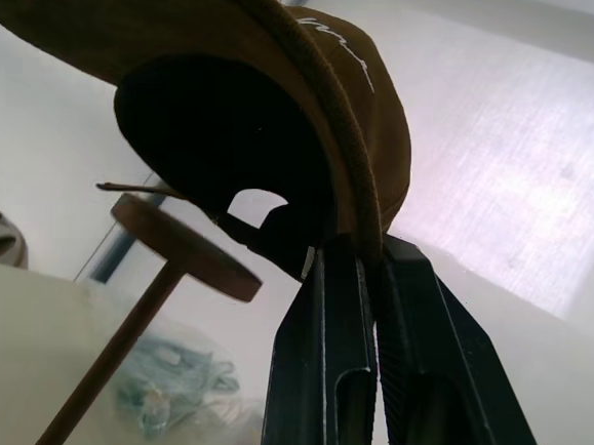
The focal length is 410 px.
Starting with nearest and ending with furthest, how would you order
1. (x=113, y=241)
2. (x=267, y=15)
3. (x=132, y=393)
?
(x=267, y=15) → (x=132, y=393) → (x=113, y=241)

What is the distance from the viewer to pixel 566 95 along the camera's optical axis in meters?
0.616

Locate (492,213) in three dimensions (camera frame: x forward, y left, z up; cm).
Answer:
(61.0, -29.6, 1.3)

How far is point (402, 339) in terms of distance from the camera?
65 millimetres

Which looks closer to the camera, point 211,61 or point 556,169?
point 211,61

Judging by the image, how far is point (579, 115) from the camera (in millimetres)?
601

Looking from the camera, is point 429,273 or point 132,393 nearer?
point 429,273

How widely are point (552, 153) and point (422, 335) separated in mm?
659

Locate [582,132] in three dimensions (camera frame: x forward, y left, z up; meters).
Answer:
(0.592, -0.422, 0.133)

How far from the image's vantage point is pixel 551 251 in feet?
1.849

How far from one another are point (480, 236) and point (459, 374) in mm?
603

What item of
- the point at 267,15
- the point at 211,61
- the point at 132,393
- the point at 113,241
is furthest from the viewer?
the point at 113,241

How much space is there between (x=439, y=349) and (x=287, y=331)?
1.01 inches

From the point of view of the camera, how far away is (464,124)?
2.194 feet

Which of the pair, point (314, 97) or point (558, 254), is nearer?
point (314, 97)

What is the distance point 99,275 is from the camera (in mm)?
820

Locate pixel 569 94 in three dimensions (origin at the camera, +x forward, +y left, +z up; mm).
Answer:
(615, -419, 196)

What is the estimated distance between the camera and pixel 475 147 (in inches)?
25.60

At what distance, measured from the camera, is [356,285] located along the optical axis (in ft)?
0.240

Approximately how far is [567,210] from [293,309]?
62.7 cm

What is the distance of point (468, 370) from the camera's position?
0.201 ft

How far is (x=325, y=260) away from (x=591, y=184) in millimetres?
641

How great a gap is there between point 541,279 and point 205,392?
486mm
